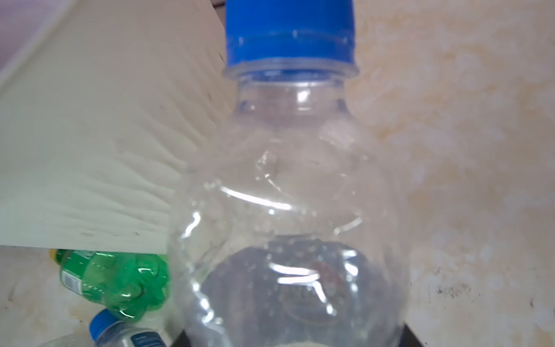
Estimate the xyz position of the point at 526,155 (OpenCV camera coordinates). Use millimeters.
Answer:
(234, -16, 240)

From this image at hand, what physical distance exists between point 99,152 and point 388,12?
37.0 centimetres

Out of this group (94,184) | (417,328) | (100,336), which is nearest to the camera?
(94,184)

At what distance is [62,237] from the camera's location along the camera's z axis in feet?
0.596

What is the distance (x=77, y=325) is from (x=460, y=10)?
59.0cm

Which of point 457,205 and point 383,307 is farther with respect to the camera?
point 457,205

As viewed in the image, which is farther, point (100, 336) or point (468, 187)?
point (100, 336)

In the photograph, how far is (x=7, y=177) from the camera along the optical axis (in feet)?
0.405

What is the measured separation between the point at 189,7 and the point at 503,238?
297 millimetres

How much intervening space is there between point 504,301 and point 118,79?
1.003 feet

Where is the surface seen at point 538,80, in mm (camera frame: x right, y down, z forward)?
(266, -88, 255)

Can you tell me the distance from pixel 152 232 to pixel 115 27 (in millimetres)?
146

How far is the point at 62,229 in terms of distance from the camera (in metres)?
0.172

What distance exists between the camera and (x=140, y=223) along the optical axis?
20.3cm

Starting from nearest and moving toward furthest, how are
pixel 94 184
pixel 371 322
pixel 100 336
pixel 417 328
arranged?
pixel 371 322 → pixel 94 184 → pixel 417 328 → pixel 100 336

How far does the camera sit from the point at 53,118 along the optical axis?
11.9 cm

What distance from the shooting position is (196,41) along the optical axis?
0.561ft

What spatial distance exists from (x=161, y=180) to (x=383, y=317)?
0.154m

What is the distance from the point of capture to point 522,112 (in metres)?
0.252

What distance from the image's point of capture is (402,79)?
30.8 cm

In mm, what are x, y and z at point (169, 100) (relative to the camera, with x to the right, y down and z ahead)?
(-62, -40, 159)

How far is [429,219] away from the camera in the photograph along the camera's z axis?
0.253 meters

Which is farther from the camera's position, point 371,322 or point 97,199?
point 97,199
